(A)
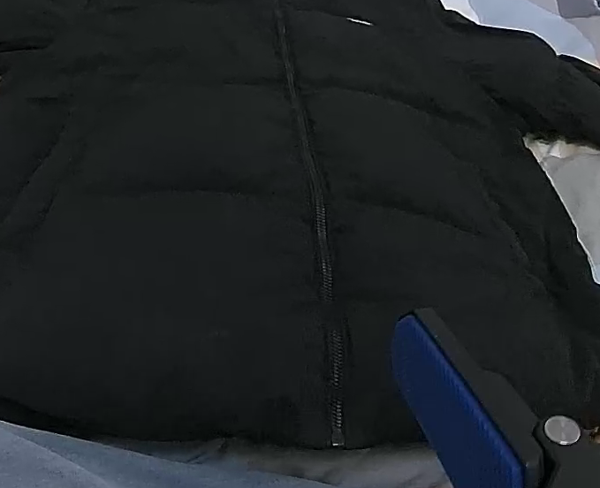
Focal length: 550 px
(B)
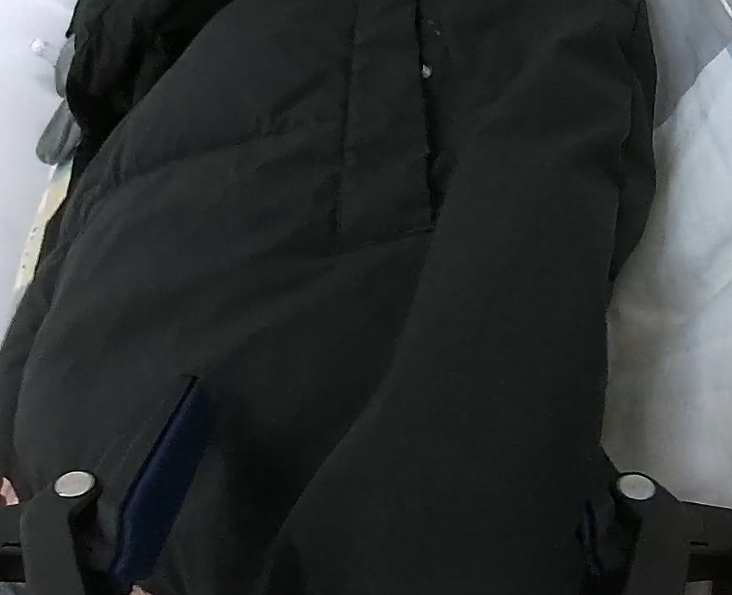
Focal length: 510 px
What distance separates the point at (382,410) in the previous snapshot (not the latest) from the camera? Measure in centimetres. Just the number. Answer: 30.3
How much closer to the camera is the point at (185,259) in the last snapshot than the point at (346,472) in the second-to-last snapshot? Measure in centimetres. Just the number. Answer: 16.7
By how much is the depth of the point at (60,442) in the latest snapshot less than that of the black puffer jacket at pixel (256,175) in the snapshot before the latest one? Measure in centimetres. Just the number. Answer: 23.7
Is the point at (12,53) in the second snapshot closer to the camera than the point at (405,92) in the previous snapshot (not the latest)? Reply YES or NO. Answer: NO
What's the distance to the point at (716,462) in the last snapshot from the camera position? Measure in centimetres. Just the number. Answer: 9.3
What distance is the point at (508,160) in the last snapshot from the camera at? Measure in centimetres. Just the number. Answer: 11.0
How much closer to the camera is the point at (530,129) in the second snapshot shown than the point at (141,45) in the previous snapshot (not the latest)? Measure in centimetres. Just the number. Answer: 39.4
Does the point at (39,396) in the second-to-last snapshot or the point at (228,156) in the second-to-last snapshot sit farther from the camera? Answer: point at (228,156) in the second-to-last snapshot
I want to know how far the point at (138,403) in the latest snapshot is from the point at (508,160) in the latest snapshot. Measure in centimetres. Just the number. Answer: 12.6
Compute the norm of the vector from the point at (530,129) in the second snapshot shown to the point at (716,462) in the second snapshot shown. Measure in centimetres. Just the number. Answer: 9.2
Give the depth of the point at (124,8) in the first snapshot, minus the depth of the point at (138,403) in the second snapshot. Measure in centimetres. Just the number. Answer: 39.9
